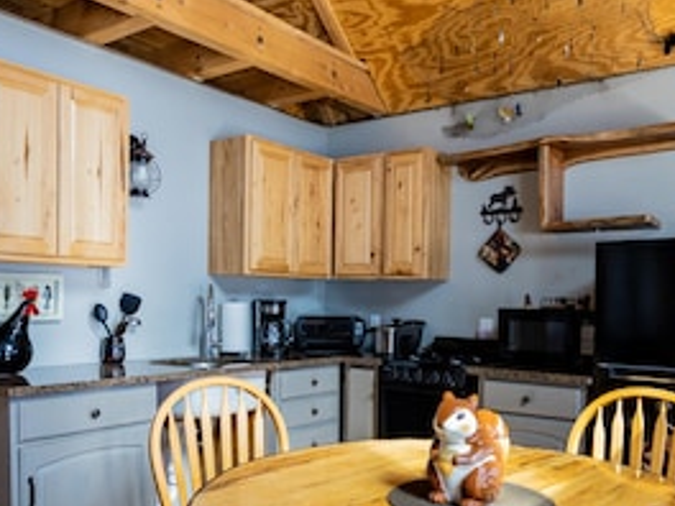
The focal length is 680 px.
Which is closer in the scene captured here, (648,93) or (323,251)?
(648,93)

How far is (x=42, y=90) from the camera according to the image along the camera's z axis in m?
2.88

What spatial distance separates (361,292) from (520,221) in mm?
1191

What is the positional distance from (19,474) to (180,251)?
1.63 metres

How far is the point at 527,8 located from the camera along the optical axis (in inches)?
139

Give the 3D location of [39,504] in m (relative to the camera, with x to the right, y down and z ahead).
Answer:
(-1.11, 0.94, 2.47)

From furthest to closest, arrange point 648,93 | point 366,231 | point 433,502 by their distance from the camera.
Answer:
point 366,231
point 648,93
point 433,502

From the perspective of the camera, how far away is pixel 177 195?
379 centimetres

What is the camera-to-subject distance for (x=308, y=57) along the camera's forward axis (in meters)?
3.77

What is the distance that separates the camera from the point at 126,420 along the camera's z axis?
2.79 m

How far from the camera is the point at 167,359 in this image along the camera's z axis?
3643 mm

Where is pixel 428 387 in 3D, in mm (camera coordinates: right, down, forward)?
(479, 713, 3494)

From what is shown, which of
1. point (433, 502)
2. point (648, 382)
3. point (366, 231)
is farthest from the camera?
point (366, 231)

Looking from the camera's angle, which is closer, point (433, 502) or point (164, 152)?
point (433, 502)

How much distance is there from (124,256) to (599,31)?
2568 millimetres

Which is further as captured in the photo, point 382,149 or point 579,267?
point 382,149

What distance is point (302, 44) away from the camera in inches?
148

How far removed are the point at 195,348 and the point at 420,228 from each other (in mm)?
1483

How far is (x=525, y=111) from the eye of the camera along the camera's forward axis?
155 inches

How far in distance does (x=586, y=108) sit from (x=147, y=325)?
263cm

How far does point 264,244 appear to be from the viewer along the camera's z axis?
3.89 m

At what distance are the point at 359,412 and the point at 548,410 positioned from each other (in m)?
1.09

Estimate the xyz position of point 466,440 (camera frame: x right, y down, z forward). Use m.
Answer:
(0.27, 0.39, 1.37)
